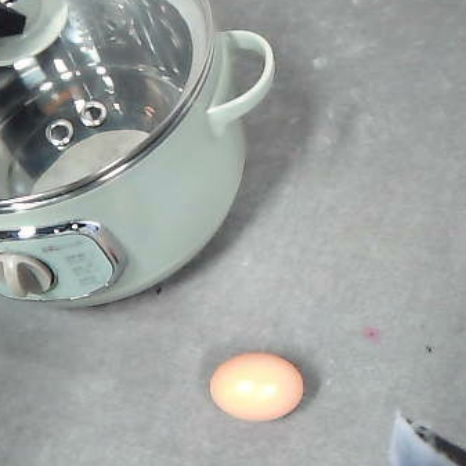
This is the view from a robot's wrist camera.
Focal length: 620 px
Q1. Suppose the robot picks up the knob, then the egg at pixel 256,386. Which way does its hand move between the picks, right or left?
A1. right

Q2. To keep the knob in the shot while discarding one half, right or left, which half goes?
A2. right

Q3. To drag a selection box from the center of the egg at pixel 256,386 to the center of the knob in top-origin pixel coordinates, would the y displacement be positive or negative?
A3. negative

